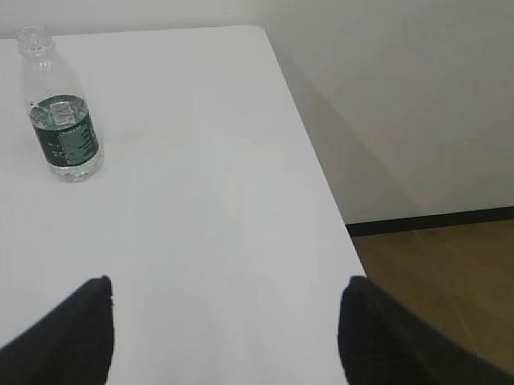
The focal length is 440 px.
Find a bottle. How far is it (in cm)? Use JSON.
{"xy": [57, 108], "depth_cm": 44.2}
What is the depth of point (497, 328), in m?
1.232
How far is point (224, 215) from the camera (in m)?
0.493
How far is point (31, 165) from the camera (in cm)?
52.6
